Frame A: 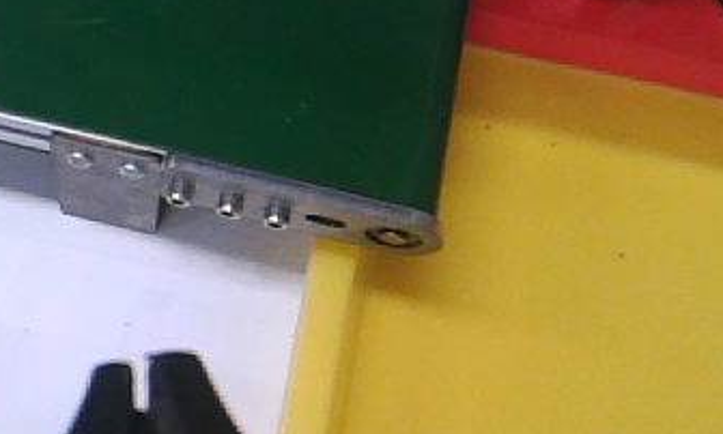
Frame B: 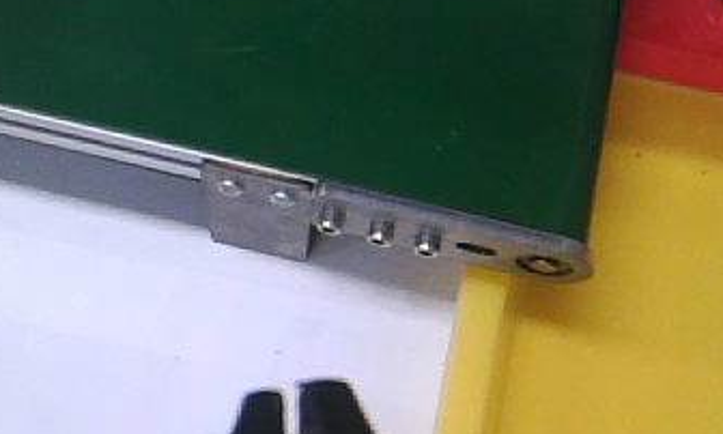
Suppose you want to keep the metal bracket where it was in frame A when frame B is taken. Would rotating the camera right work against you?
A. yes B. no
B.

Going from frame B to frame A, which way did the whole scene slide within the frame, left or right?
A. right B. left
B.

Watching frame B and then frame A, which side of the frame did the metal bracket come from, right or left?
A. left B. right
B.

